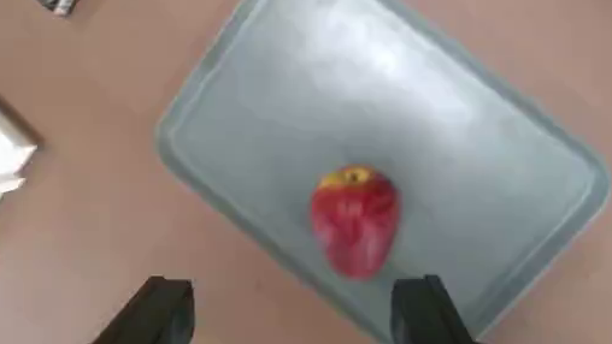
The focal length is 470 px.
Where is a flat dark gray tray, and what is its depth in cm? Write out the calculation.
Pixel: (466, 123)
Endpoints: (220, 35), (531, 284)
Size in pixels = sqrt((531 - 220)^2 + (284 - 35)^2) = 398 px
Real size: about 35.6 cm
Distance from the camera = focal length * real size / size in pixels = 470 * 35.6 / 398 = 42.0 cm
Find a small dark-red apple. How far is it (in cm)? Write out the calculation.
Pixel: (354, 218)
Endpoints: (347, 275), (361, 166)
Size in pixels = sqrt((361 - 347)^2 + (275 - 166)^2) = 110 px
Real size: about 8.8 cm
Distance from the camera = focal length * real size / size in pixels = 470 * 8.8 / 110 = 37.6 cm
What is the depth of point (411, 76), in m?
0.404
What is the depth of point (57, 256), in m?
0.494
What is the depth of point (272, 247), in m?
0.443
